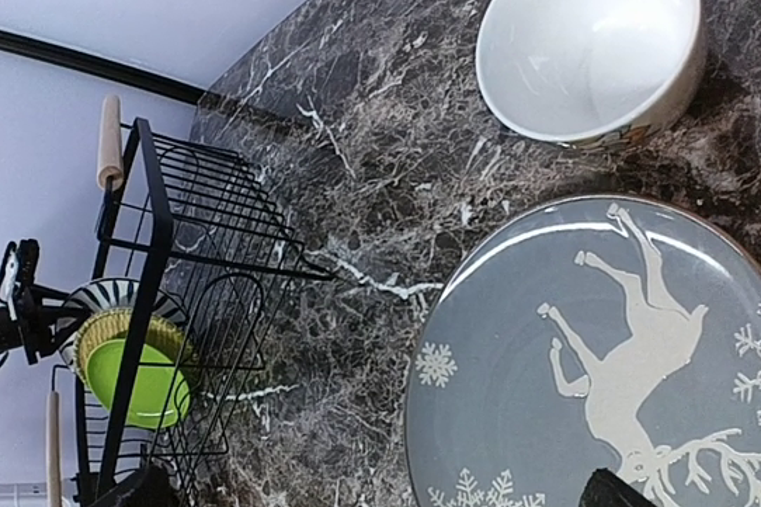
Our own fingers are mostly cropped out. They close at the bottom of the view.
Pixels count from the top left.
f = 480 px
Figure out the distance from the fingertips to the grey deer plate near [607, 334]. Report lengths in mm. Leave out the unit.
152

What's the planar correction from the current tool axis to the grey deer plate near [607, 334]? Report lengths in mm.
106 right, 31 down

